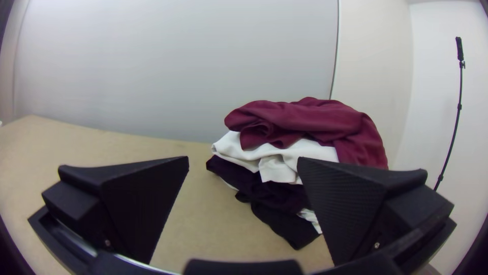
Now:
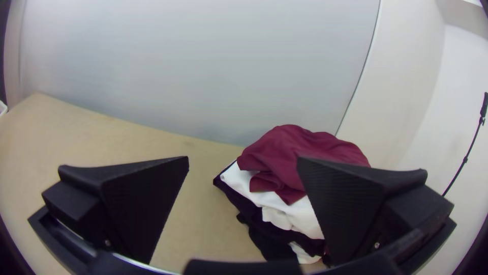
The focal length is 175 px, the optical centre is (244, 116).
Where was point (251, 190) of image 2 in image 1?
[243, 148]
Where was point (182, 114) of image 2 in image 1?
[172, 122]
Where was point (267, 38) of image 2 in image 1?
[242, 41]
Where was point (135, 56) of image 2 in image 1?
[126, 70]
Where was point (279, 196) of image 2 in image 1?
[273, 144]
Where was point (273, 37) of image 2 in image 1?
[248, 40]
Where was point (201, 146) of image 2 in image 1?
[193, 146]
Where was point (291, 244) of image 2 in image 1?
[302, 212]
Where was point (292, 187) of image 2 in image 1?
[285, 128]
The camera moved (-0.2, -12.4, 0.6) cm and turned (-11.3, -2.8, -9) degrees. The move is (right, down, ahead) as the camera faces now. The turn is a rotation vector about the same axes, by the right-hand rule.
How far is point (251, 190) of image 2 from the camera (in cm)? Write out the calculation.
Same point in image 1: (243, 148)
Lens distortion: too large to triangulate
Estimated depth ~ 26.3 cm
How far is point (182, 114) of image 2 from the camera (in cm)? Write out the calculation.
Same point in image 1: (172, 122)
Lens distortion: small
Corrected for the turn = (172, 122) rotated by (11.3, 2.8, 9) degrees = (183, 77)
Shift in y = 77 - 114 = -37 px
Pixels from centre = 77 - 116 = -39 px
Depth = (focal length * move down - pixels from centre * move ahead) / shift = (175 * (-12.4) - (-39) * 0.6) / (-37) = (-2170 - (-23.4)) / (-37) = -2146.6 / (-37) = 58.0 cm
